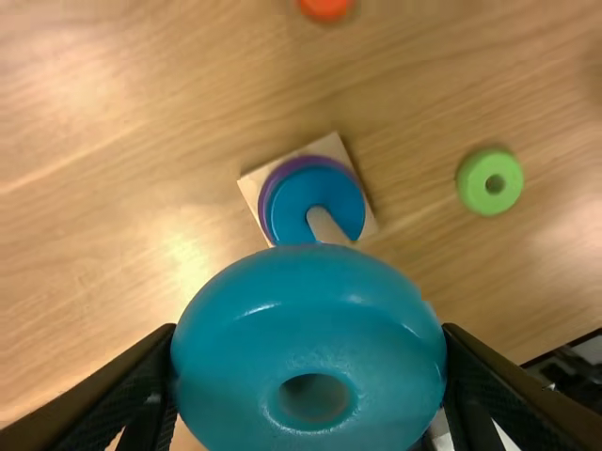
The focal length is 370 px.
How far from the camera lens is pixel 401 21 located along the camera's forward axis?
0.915 feet

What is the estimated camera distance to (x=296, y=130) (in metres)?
0.29

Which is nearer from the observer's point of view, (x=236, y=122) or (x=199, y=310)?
(x=199, y=310)

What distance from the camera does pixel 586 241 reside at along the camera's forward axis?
33.7cm

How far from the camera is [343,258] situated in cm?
8.0

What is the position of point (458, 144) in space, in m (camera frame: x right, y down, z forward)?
(0.128, -0.066, 0.305)

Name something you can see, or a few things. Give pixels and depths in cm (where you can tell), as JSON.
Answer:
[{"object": "purple ring", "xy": [264, 203]}, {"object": "light blue ring", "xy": [310, 290]}, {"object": "wooden peg", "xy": [326, 227], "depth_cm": 20.2}]

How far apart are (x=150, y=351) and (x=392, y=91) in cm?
27.2

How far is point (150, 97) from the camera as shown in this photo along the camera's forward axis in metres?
0.27

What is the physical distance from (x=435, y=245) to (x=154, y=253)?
23.8cm

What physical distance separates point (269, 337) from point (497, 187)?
28.5cm

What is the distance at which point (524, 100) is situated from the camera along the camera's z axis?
0.992 feet

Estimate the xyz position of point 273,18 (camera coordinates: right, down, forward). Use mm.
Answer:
(-23, -151, 269)

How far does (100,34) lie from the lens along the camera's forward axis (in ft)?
0.85

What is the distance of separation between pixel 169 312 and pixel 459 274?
25.6 centimetres

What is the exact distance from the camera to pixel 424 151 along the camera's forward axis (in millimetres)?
303

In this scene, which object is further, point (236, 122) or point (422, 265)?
point (422, 265)

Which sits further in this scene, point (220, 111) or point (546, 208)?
point (546, 208)
